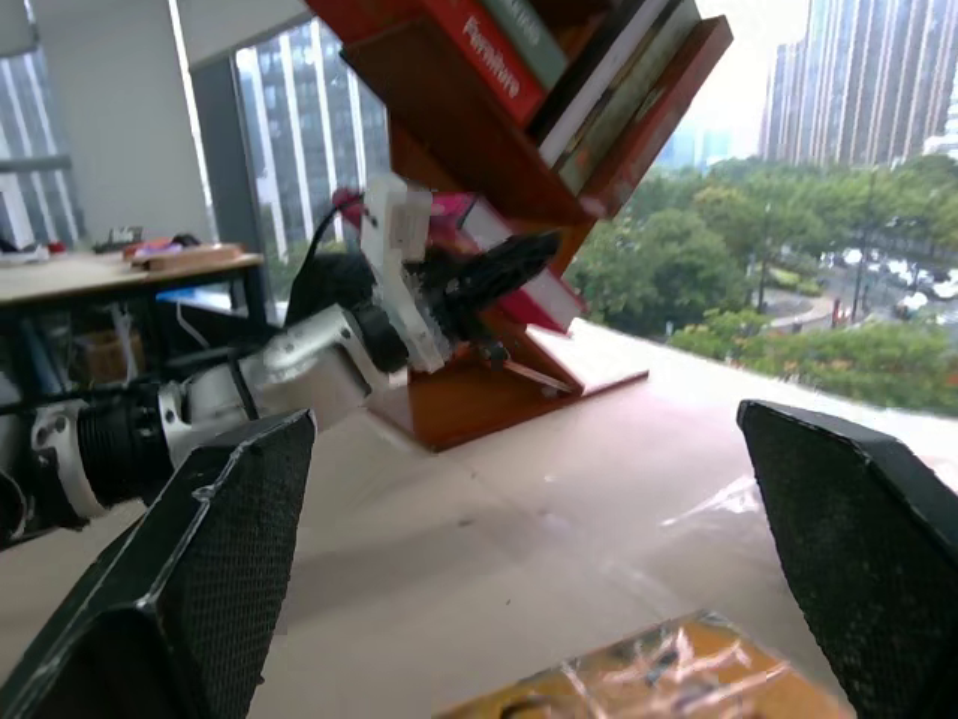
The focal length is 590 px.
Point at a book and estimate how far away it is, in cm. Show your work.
Pixel: (633, 153)
Edges: (642, 105), (676, 128)
Size in the image = √((676 - 642)² + (128 - 105)²) = 41 px
True size ≈ 3.2 cm
Distance from the camera = focal length × true size / size in the image = 590 × 3.2 / 41 = 46.0 cm
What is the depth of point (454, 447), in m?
0.494
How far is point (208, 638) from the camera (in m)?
0.063
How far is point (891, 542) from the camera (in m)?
0.065
